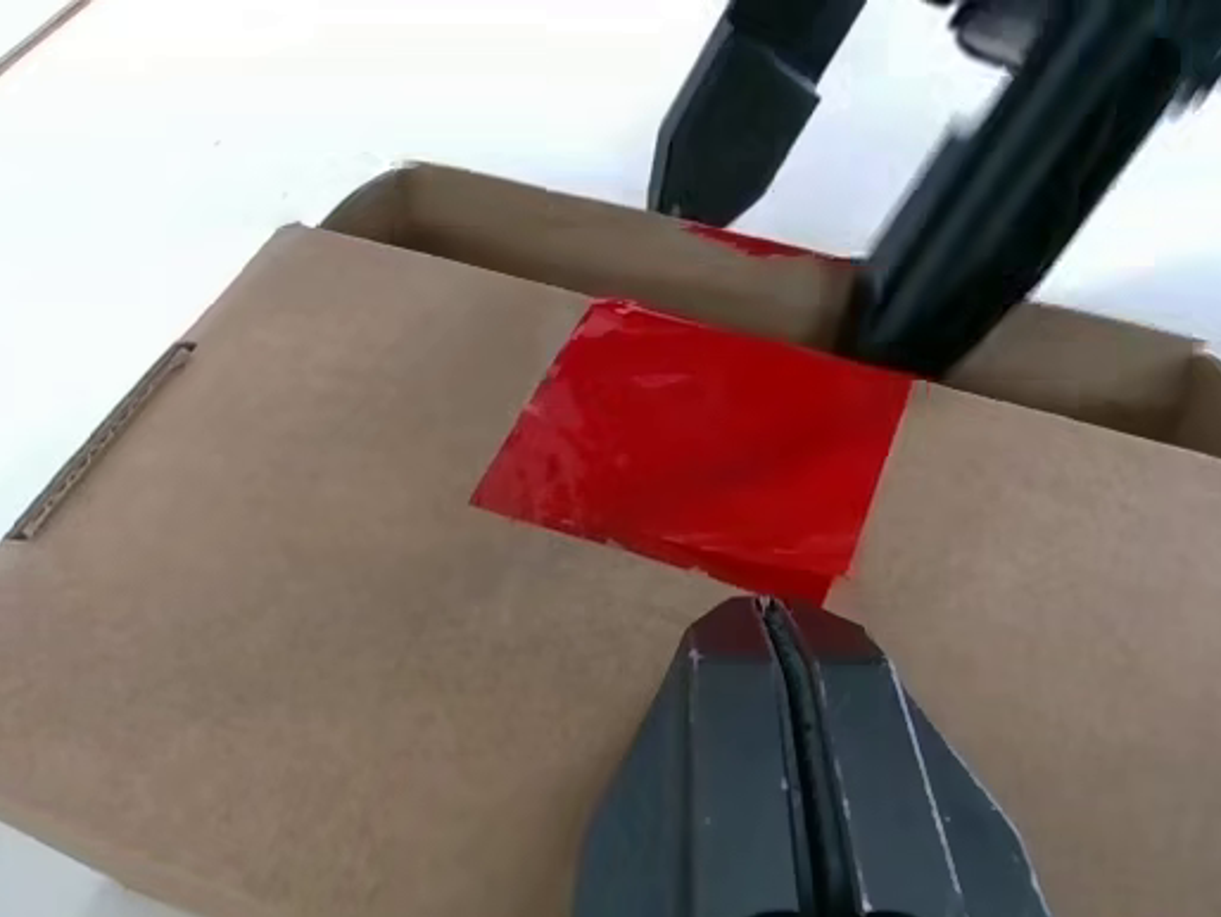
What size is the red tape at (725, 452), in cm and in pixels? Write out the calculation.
Physical size ≈ 4.7 cm
Opposite edges: (535, 394), (869, 496)
Apparent size = √((869 − 535)² + (496 − 394)²) = 349 px
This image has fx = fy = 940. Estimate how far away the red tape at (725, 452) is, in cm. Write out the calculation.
Depth = focal length × physical size / apparent size = 940 × 4.7 / 349 = 12.7 cm
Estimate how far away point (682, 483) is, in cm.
12.0
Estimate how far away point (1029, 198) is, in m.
0.13
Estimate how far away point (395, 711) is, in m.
0.10
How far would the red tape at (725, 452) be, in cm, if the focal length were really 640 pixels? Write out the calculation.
Depth = focal length × physical size / apparent size = 640 × 4.7 / 349 = 8.6 cm
